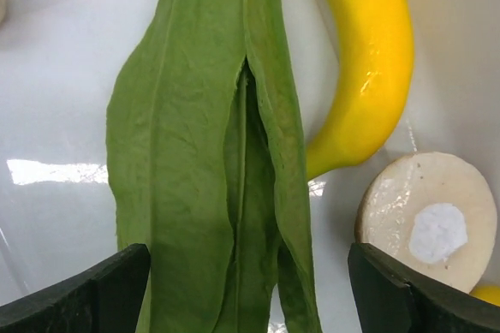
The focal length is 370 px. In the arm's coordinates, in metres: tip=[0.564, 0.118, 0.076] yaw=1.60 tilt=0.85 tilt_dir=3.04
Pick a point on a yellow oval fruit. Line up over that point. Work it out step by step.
Yellow oval fruit: at (499, 292)
Going straight down, the gripper lands at: (249, 250)
Error right in the image ≈ 0.133 m
Error up in the image ≈ -0.030 m
Image right, in the arm's axes = (cos(yaw), sin(yaw)) = (cos(1.60), sin(1.60)) = (-0.029, 1.000)
Image up, in the arm's axes = (-sin(yaw), cos(yaw)) = (-1.000, -0.029)
Move = error right × image right + error up × image up = 0.133 × (-0.029, 1.000) + (-0.030) × (-1.000, -0.029) = (0.026, 0.134) m
Target = tip + move = (0.564, 0.118) + (0.026, 0.134) = (0.590, 0.252) m
Distance to move = √(0.026² + 0.134²) = 0.136 m
Lined up to begin with (within 0.02 m)? 0.136 ≥ 0.02, so no
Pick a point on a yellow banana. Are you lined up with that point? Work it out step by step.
Yellow banana: at (371, 17)
Going straight down, the gripper lands at: (249, 250)
Error right in the image ≈ 0.057 m
Error up in the image ≈ 0.101 m
Image right, in the arm's axes = (cos(yaw), sin(yaw)) = (cos(1.60), sin(1.60)) = (-0.029, 1.000)
Image up, in the arm's axes = (-sin(yaw), cos(yaw)) = (-1.000, -0.029)
Move = error right × image right + error up × image up = 0.057 × (-0.029, 1.000) + 0.101 × (-1.000, -0.029) = (-0.103, 0.054) m
Target = tip + move = (0.564, 0.118) + (-0.103, 0.054) = (0.461, 0.172) m
Distance to move = √((-0.103)² + 0.054²) = 0.116 m
Lined up (within 0.02 m)? 0.116 ≥ 0.02, so no
